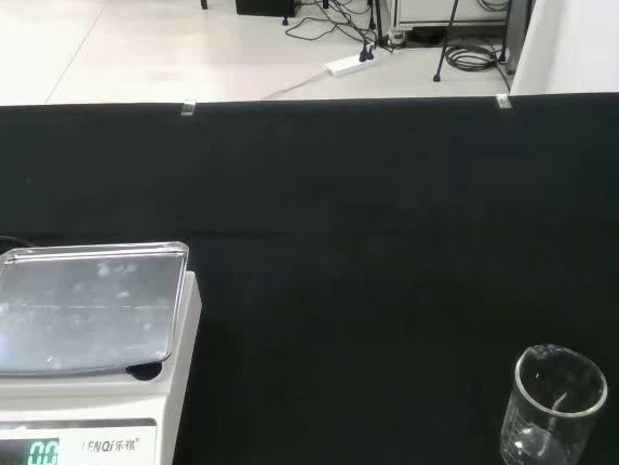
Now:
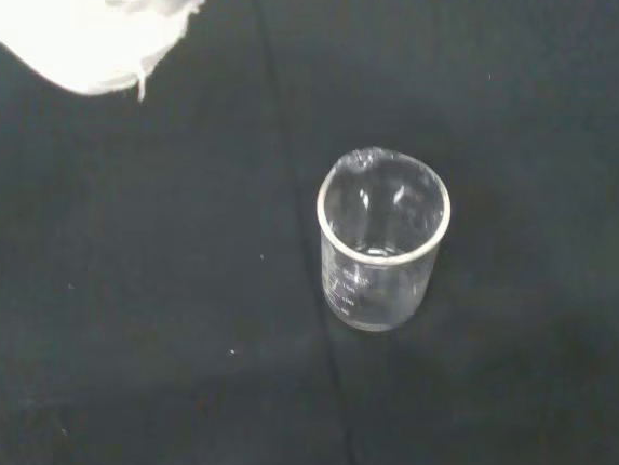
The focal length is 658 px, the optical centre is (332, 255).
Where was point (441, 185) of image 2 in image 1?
[600, 373]
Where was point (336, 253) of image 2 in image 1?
[529, 407]
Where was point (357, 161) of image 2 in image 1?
[538, 352]
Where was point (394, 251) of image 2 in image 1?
[556, 424]
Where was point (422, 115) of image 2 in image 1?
[567, 336]
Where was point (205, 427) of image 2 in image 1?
out of view
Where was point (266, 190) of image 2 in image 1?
[453, 373]
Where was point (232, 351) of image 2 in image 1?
out of view
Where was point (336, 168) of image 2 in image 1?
[525, 354]
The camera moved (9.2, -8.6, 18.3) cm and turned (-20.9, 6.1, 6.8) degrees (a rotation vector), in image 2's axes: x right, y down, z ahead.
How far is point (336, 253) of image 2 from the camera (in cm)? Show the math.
Match in image 1: (529, 407)
Lens distortion: small
With the camera's turn undone = (529, 407) rotated by (20.9, -6.1, -6.8) degrees = (454, 144)
Shift in x = 454 − 336 = 118 px
Pixels from centre = 454 − 332 = 122 px
Depth = (focal length × move right − pixels from centre × move ahead) ÷ shift = (658 × 9.2 − 122 × 18.3) ÷ 118 = (6053.6 − 2232.6) ÷ 118 = 3821 ÷ 118 = 32.4 cm
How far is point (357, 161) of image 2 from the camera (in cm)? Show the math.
Match in image 1: (538, 352)
Lens distortion: small
With the camera's turn undone = (538, 352) rotated by (20.9, -6.1, -6.8) degrees = (461, 89)
Shift in x = 461 − 357 = 104 px
Pixels from centre = 461 − 332 = 129 px
Depth = (focal length × move right − pixels from centre × move ahead) ÷ shift = (658 × 9.2 − 129 × 18.3) ÷ 104 = (6053.6 − 2360.7) ÷ 104 = 3692.9 ÷ 104 = 35.5 cm
